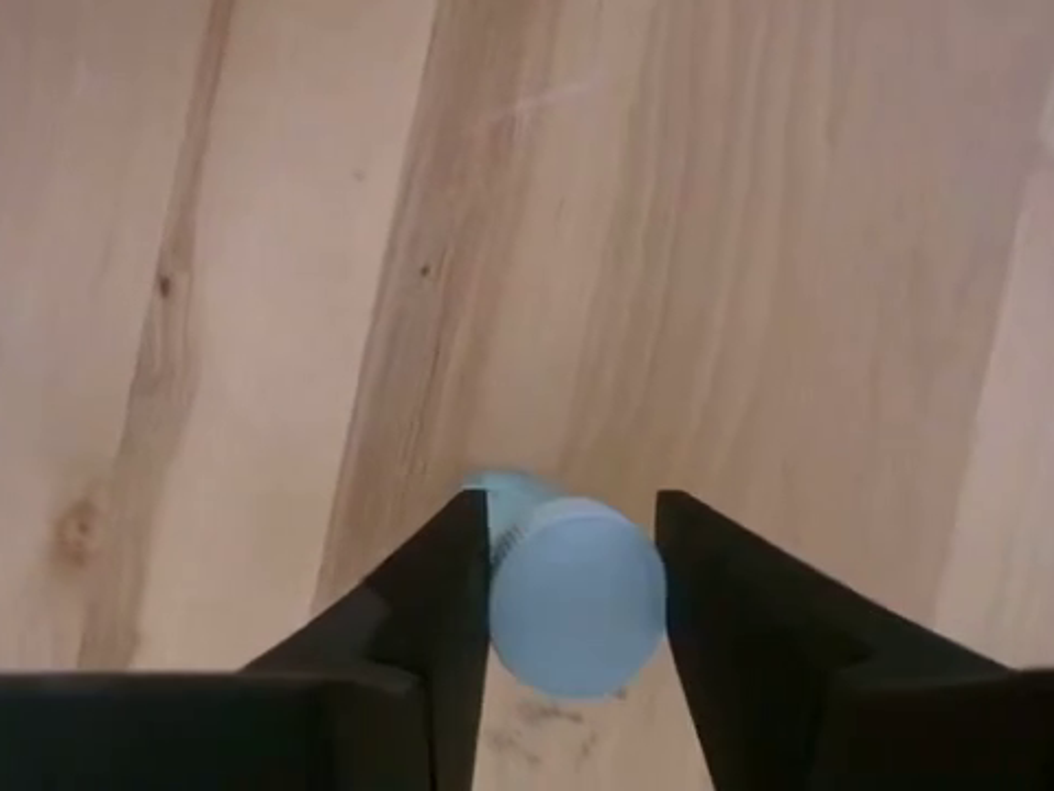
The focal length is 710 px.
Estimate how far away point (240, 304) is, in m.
0.157
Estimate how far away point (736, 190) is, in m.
0.164
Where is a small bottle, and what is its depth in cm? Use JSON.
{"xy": [578, 570], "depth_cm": 10.1}
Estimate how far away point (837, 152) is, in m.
0.166
